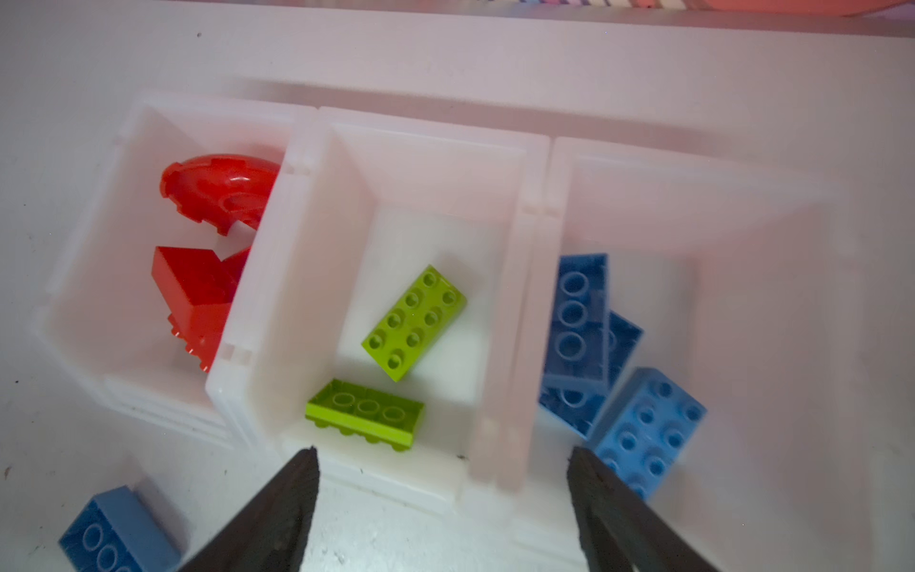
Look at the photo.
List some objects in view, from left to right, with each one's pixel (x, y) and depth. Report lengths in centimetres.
- white plastic bin: [103, 315], 18.9 cm
- blue toy brick: [114, 532], 19.4 cm
- red plastic toy piece: [198, 288], 18.6 cm
- red plastic toy piece: [220, 190], 19.7 cm
- white plastic bin: [373, 200], 22.8 cm
- green toy brick: [377, 416], 18.8 cm
- green toy brick: [421, 314], 19.5 cm
- blue toy brick: [576, 360], 15.0 cm
- blue toy brick: [579, 410], 17.3 cm
- blue toy brick: [624, 335], 17.6 cm
- blue toy brick: [645, 428], 16.7 cm
- white plastic bin: [741, 282], 16.4 cm

